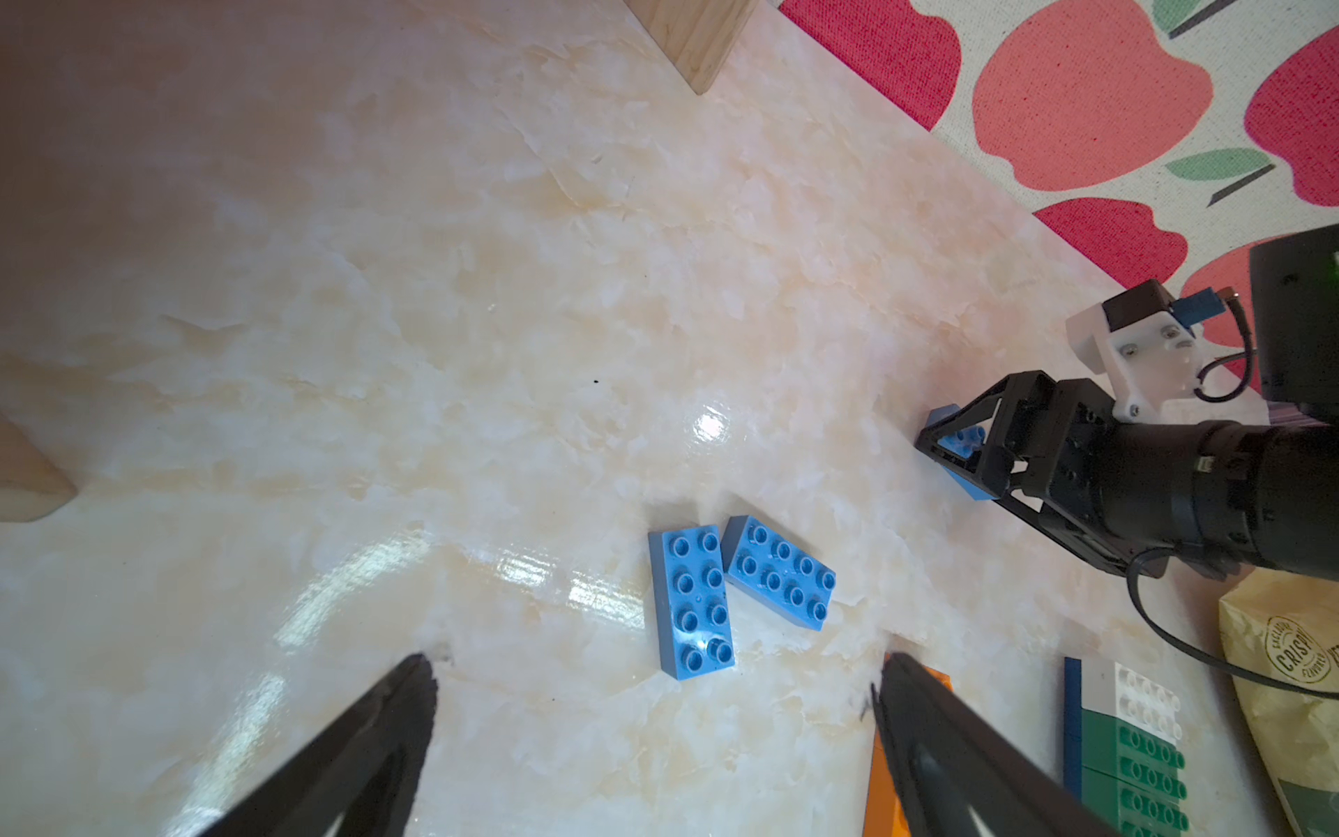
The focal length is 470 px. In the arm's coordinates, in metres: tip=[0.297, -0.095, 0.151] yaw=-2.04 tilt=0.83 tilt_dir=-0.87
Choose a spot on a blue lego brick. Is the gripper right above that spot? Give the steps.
Blue lego brick: at (694, 640)
Going straight down, the gripper lands at: (545, 604)
Error right in the image ≈ 0.068 m
Error up in the image ≈ -0.016 m
Image right, in the arm's axes = (cos(yaw), sin(yaw)) = (cos(-2.04), sin(-2.04)) = (-0.452, -0.892)
Image up, in the arm's axes = (-sin(yaw), cos(yaw)) = (0.892, -0.452)
Move = error right × image right + error up × image up = 0.068 × (-0.452, -0.892) + (-0.016) × (0.892, -0.452) = (-0.045, -0.053) m
Target = tip + move = (0.297, -0.095) + (-0.045, -0.053) = (0.252, -0.148) m
Distance to move = √((-0.045)² + (-0.053)²) = 0.070 m
Lined up (within 0.02 m)? 0.070 ≥ 0.02, so no
